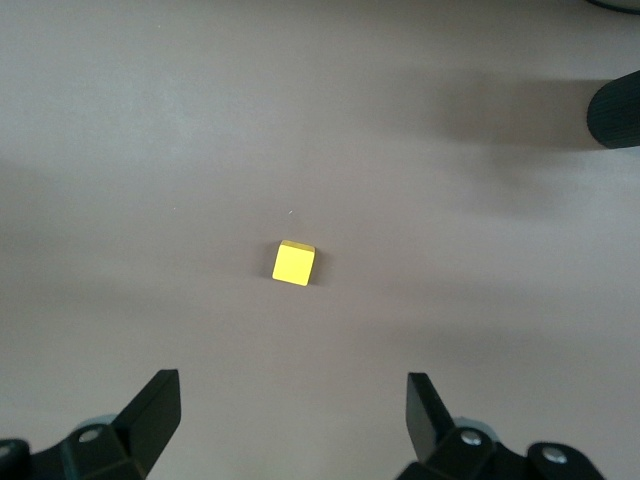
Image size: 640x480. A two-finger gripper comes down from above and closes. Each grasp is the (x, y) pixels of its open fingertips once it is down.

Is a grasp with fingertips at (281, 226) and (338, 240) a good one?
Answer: No

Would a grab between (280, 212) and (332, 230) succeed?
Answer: No

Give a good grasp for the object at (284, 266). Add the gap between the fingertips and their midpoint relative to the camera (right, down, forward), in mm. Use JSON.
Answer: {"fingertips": [[272, 255], [318, 266]], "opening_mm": 70, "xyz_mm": [-40, 28, 565]}

